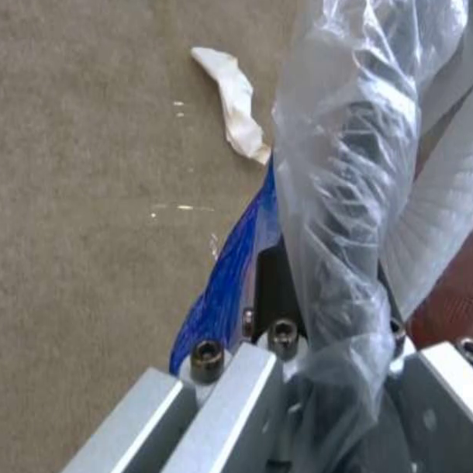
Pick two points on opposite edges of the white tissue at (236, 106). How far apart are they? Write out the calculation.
Actual span ≈ 21.8 cm
Endpoints: (212, 48), (260, 165)
Span in pixels = √((260 - 212)² + (165 - 48)²) = 126 px
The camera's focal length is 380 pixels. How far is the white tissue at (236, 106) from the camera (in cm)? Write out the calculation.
Depth = focal length × actual span / span in pixels = 380 × 21.8 / 126 = 65.7 cm
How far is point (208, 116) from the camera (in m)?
0.688
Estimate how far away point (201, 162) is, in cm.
63.3
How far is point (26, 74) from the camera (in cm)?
57.4
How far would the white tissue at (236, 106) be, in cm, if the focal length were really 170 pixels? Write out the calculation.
Depth = focal length × actual span / span in pixels = 170 × 21.8 / 126 = 29.4 cm
